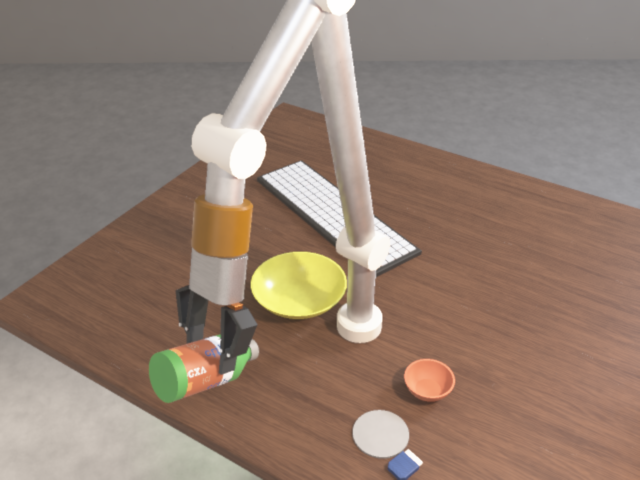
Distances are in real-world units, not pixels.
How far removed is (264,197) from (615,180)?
6.762 feet

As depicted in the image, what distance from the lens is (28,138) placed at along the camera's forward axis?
338.1 cm

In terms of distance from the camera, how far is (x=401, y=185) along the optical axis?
1654 millimetres

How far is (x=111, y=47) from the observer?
3999 millimetres

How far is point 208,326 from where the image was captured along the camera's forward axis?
4.234 ft

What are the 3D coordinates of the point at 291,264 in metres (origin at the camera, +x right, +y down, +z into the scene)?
(-0.057, 0.049, 1.387)

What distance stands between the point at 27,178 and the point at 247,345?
2545 millimetres

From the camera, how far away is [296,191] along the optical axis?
1605 millimetres

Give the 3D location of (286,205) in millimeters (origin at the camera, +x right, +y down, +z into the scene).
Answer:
(-76, -78, 1585)

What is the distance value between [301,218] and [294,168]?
0.605 ft

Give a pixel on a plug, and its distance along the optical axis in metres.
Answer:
(404, 465), 1.048 metres

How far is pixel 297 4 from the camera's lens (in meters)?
0.800

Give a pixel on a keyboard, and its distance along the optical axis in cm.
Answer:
(326, 209), 154.9 cm

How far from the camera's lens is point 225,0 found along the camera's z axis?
3.841 m

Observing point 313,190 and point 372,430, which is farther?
point 313,190

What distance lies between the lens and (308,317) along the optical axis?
1266 millimetres

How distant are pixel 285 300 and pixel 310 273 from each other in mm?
82

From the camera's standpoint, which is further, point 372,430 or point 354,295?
point 354,295

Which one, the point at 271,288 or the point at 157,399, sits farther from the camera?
the point at 271,288
